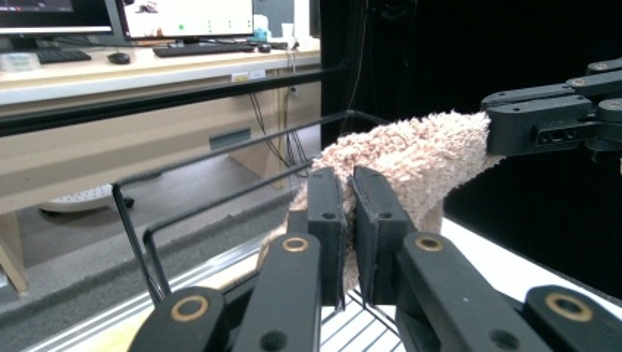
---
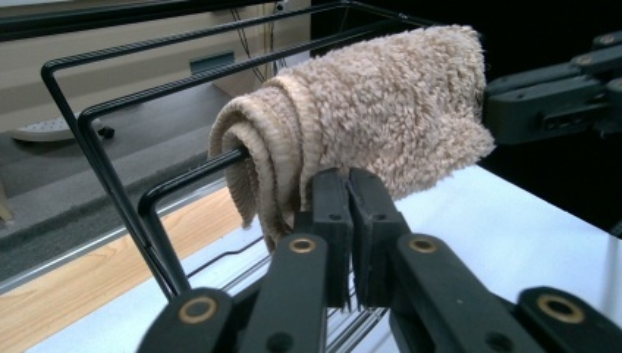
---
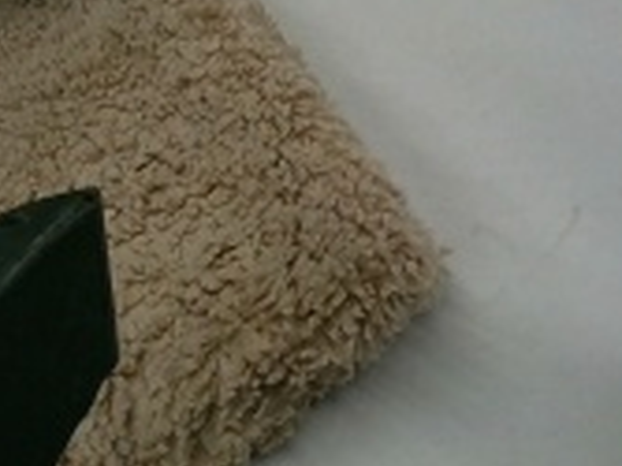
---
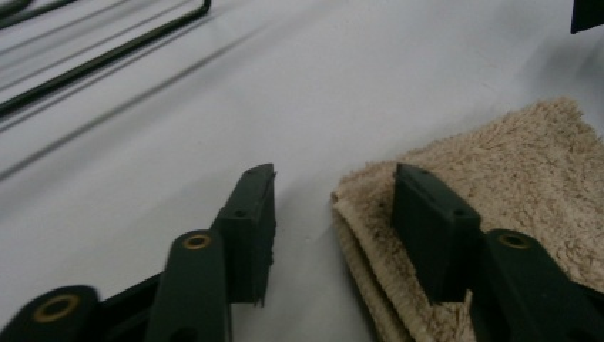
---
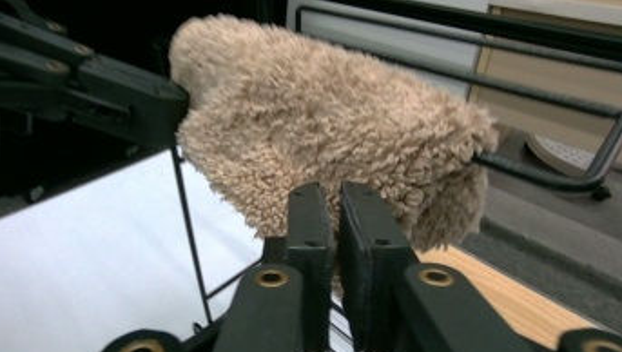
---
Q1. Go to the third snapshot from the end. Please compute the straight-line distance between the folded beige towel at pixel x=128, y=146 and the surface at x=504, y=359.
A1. Around 3.0 inches.

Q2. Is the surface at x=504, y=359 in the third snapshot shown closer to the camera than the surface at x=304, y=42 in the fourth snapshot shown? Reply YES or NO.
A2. YES.

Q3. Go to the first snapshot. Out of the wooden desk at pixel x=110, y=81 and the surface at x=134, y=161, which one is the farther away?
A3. The surface at x=134, y=161.

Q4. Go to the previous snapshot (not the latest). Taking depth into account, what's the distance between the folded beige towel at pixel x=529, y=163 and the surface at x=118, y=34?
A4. Around 7.8 inches.

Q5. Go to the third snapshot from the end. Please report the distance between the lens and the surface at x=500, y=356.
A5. Around 5.1 inches.

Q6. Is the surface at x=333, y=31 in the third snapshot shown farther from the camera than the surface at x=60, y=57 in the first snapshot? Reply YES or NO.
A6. NO.

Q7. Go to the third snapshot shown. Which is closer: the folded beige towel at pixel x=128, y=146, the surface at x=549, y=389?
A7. The surface at x=549, y=389.

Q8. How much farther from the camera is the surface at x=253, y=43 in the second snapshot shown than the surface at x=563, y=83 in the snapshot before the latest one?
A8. 50.4 inches.

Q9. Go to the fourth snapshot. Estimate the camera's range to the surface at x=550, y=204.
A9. Around 4.9 inches.

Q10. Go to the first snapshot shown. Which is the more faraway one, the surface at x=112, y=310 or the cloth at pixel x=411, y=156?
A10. The surface at x=112, y=310.

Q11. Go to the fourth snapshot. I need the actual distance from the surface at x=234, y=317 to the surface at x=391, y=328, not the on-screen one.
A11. Around 2.0 inches.

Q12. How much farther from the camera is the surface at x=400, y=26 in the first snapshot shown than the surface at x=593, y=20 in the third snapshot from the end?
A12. 45.7 inches.

